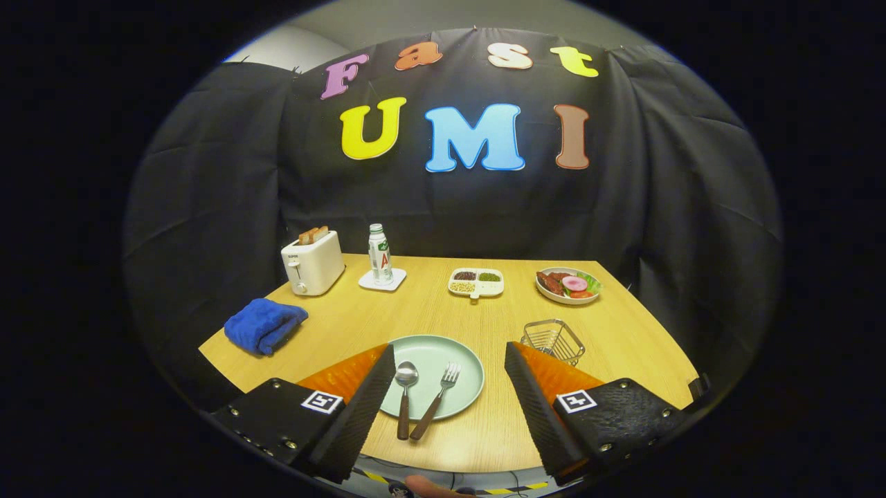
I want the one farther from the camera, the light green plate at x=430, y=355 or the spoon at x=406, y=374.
light green plate

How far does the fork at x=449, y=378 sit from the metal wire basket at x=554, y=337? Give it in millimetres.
234

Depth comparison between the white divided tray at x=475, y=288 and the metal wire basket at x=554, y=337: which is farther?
white divided tray

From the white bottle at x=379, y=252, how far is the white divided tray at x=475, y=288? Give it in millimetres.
288

